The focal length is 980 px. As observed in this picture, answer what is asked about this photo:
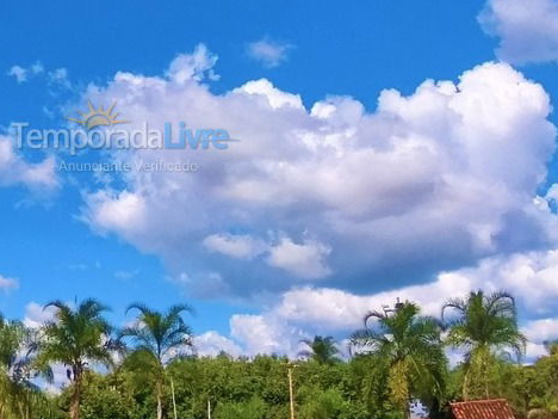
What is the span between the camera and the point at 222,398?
75257 millimetres

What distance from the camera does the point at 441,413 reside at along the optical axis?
62126 millimetres

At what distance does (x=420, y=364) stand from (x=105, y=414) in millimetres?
33924

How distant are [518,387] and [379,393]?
25.3m

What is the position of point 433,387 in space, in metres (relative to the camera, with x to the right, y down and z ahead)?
(6.93, 8.13, 47.78)

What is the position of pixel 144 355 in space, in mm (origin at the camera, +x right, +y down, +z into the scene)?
(-6838, 7346, 49835)

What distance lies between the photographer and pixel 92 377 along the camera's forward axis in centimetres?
7169

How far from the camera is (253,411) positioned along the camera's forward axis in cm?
6748

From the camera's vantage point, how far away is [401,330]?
153ft

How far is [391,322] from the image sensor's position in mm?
46702

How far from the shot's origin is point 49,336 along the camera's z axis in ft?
159

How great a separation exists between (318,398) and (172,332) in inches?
804

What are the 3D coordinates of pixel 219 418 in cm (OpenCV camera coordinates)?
(-440, 1489, 7177)

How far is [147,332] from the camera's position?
4989cm

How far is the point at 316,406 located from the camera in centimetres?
6663
